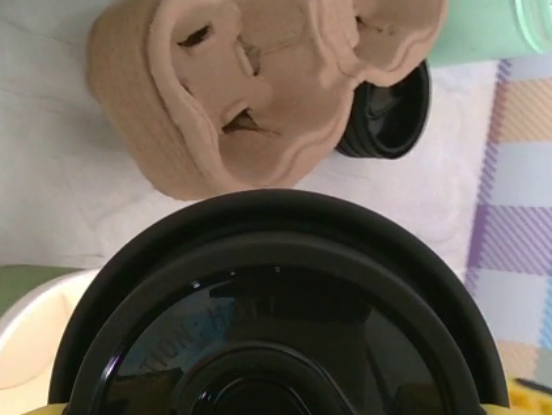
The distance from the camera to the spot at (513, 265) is 66.9 centimetres.
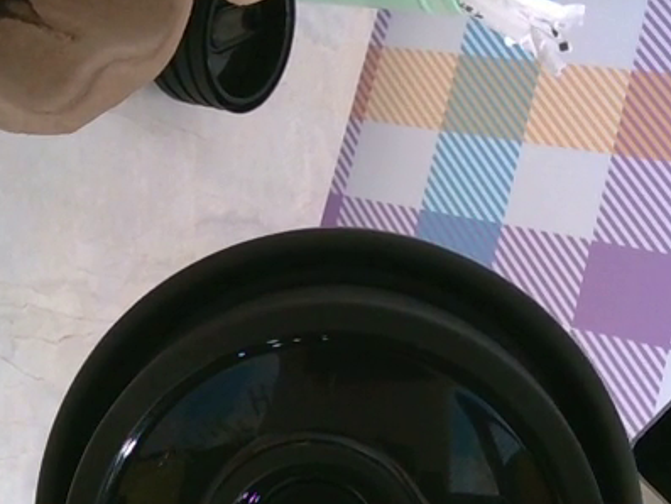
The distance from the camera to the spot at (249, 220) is 53.2 centimetres.
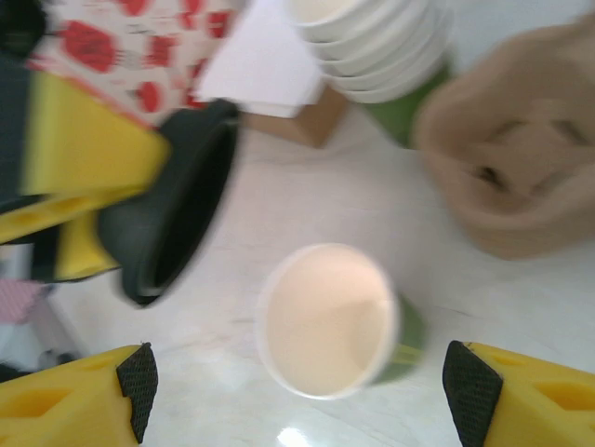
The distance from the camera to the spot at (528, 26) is 32.0 centimetres.
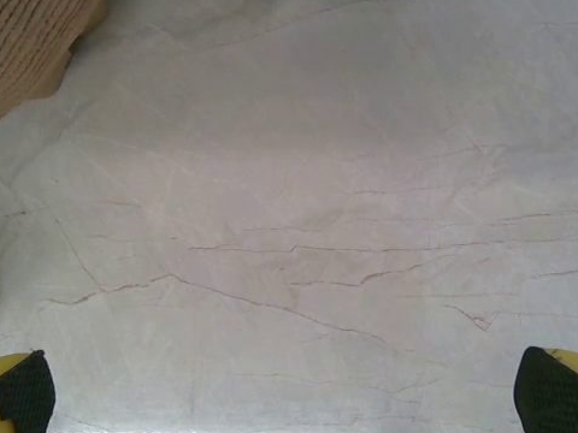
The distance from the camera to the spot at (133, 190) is 22.9 centimetres.
